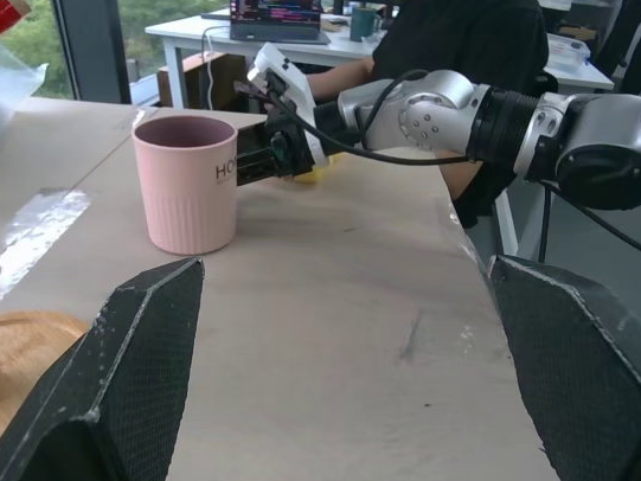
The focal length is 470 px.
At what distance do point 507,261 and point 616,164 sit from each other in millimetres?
274

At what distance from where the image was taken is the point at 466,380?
0.291 m

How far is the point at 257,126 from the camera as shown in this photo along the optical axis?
41.5cm

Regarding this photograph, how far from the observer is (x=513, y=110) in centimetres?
36.2

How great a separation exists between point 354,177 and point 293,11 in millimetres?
1051

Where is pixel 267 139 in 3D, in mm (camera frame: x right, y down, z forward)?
(-46, -89, 408)

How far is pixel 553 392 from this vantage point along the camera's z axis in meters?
0.076

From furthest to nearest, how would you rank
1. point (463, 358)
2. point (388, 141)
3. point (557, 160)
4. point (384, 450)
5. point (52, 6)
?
1. point (52, 6)
2. point (388, 141)
3. point (557, 160)
4. point (463, 358)
5. point (384, 450)

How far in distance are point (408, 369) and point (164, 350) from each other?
0.794ft

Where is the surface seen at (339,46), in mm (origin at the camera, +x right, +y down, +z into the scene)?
(52, -531, 1278)

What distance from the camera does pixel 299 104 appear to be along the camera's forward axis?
392mm

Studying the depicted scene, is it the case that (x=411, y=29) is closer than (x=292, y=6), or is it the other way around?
(x=411, y=29)

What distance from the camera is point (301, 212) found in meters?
0.450

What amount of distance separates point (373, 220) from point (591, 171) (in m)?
0.186

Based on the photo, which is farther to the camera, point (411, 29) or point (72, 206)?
point (411, 29)

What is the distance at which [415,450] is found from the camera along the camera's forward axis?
0.814 feet

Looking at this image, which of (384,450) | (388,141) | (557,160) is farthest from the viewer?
(388,141)

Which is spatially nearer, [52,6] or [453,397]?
[453,397]

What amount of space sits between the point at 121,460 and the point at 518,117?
1.216 ft

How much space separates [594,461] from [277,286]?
0.296 m

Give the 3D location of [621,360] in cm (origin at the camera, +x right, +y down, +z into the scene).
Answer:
(4.1, 1.6, 6.4)

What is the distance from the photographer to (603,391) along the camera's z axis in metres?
0.066

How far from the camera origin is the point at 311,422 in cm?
25.6
